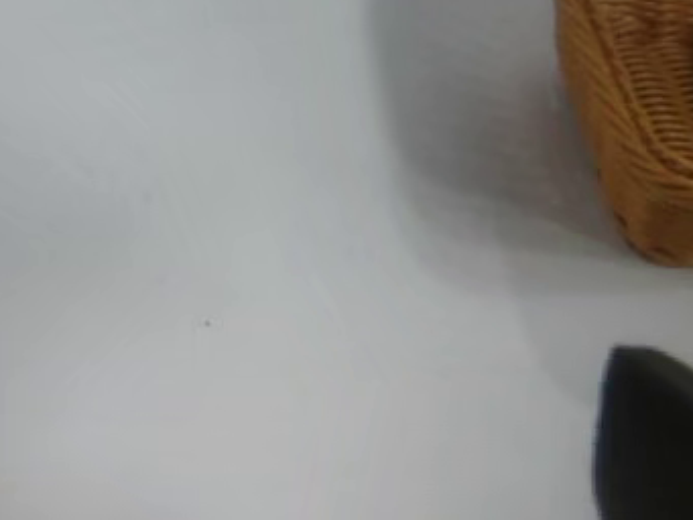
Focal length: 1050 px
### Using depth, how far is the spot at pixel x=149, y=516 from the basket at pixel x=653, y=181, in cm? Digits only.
21.6

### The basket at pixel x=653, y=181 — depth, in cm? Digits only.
38.6

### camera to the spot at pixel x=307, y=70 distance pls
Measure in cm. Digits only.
51.6

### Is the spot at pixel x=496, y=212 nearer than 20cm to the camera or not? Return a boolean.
False

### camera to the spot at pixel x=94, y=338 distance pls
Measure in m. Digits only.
0.411

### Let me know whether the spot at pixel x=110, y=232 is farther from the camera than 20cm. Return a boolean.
True

